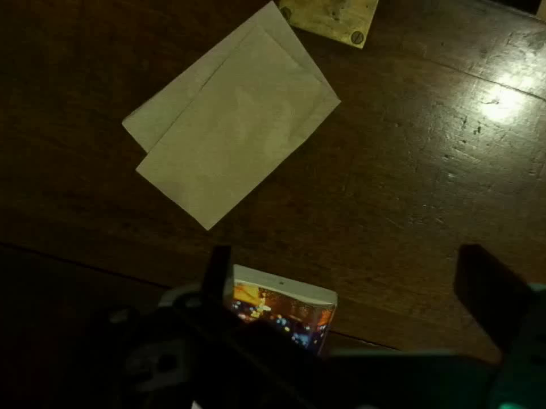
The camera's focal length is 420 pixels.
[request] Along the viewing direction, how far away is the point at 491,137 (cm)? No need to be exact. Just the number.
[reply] 37
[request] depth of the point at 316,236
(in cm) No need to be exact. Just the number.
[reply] 39
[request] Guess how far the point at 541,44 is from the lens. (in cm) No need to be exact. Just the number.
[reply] 35
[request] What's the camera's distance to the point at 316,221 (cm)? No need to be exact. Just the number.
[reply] 38
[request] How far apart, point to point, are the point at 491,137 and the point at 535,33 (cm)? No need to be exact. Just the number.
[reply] 9
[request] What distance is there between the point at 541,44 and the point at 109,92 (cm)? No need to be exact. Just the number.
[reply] 36
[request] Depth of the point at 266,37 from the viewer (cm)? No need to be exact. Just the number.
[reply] 34
